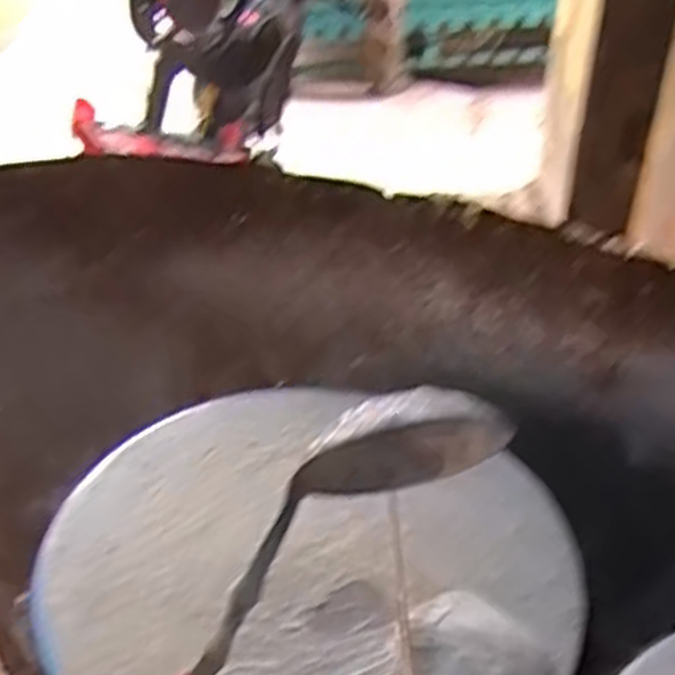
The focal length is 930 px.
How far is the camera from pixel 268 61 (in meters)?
2.208

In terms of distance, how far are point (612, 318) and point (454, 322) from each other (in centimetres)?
15.7

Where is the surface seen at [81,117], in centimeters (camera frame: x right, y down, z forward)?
(-40.6, -34.9, 146.0)

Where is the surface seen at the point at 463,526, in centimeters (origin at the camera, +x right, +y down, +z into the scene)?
(9.1, 13.7, 67.6)

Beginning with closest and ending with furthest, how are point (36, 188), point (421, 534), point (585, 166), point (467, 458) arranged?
point (467, 458) → point (421, 534) → point (36, 188) → point (585, 166)

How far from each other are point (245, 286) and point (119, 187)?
16.2 cm

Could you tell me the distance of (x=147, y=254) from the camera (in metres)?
0.954

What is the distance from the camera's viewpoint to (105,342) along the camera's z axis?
103.2cm

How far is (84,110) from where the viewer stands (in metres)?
1.462

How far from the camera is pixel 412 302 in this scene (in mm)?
906

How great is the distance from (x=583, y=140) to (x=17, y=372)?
170.2 cm

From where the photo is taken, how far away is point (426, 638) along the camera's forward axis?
573 millimetres

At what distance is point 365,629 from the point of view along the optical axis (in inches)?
23.56

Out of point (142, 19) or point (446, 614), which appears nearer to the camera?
point (446, 614)

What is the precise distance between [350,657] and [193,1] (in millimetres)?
1247

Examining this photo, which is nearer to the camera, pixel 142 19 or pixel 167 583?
pixel 167 583

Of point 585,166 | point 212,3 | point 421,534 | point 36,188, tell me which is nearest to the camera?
point 421,534

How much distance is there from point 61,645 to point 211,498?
0.153 metres

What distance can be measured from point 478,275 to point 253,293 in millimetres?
247

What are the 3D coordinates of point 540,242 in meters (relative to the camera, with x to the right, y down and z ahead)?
(0.169, -0.079, 0.795)

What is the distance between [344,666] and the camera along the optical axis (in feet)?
1.896

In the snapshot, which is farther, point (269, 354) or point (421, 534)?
point (269, 354)

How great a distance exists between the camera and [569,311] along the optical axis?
0.822 m
